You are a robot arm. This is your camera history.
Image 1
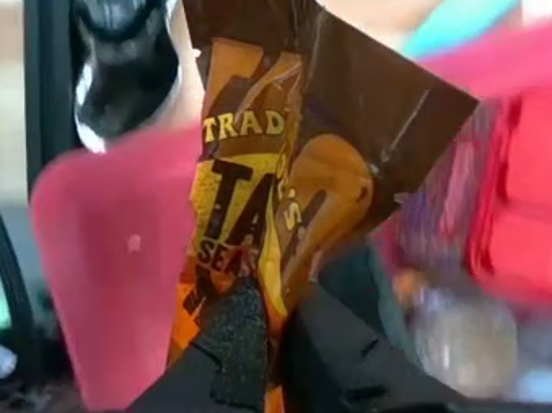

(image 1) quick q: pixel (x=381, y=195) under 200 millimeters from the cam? Yes
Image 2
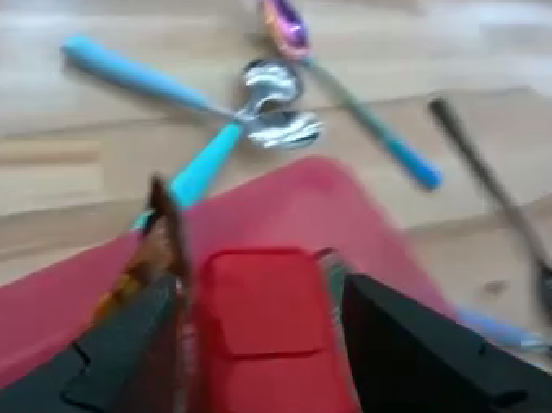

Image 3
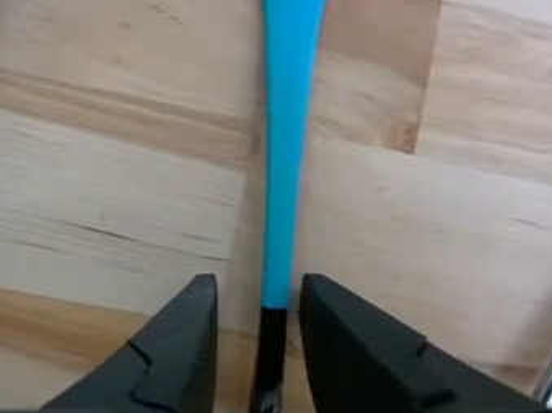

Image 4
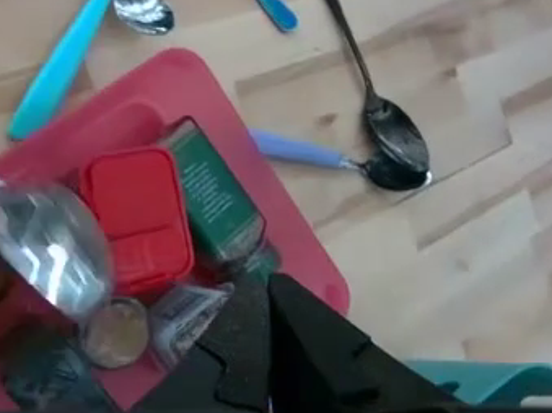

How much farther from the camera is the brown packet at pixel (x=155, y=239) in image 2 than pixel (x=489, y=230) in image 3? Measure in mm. 34
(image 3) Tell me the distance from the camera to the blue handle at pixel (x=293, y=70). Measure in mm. 105
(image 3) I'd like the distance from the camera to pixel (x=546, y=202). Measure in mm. 119
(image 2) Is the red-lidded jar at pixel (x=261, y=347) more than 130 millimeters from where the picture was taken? Yes
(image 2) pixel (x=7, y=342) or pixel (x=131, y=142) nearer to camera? pixel (x=7, y=342)
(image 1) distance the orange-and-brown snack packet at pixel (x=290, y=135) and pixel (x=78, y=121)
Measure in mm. 153
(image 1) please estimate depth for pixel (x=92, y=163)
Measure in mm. 173
